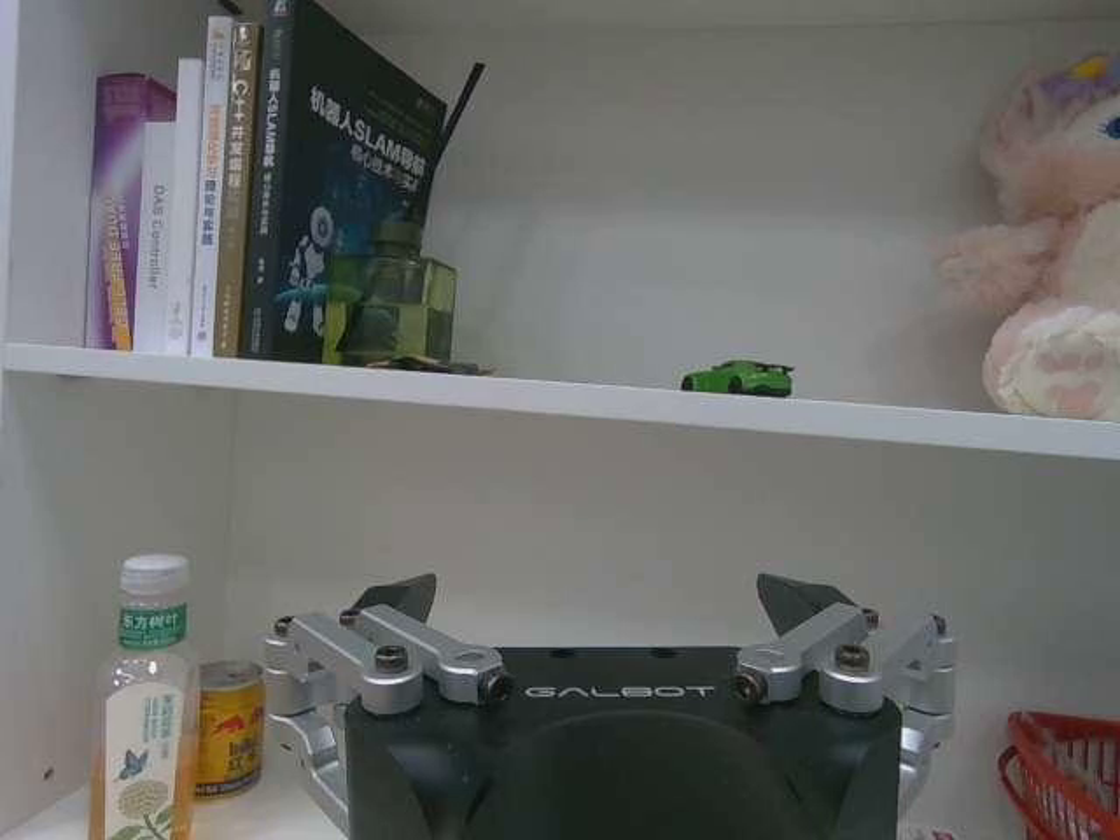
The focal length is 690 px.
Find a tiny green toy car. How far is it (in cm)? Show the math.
Pixel: (735, 375)
Opposite edges: (689, 374), (792, 380)
Size in pixels = sqrt((792 - 689)**2 + (380 - 374)**2) = 103 px
True size ~ 6.9 cm
Distance = focal length * true size / size in pixels = 690 * 6.9 / 103 = 46.2 cm
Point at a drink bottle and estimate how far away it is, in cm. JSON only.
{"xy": [146, 702], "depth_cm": 45.1}
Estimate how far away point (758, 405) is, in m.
0.359
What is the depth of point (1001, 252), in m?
0.455
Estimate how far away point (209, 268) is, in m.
0.481
